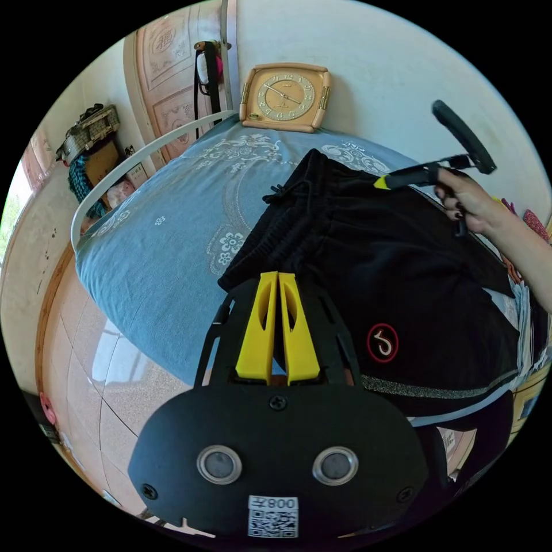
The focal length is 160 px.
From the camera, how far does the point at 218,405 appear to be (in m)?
0.045

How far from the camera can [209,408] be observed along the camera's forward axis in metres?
0.043

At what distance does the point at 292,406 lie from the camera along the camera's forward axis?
0.046 metres

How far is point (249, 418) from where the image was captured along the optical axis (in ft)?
0.139

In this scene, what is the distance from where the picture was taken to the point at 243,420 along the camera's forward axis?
4.2 centimetres

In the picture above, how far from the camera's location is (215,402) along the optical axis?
0.046 meters

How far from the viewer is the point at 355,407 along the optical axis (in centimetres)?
4.3

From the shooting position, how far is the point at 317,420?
4.1 centimetres

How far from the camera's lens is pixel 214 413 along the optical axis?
0.139ft
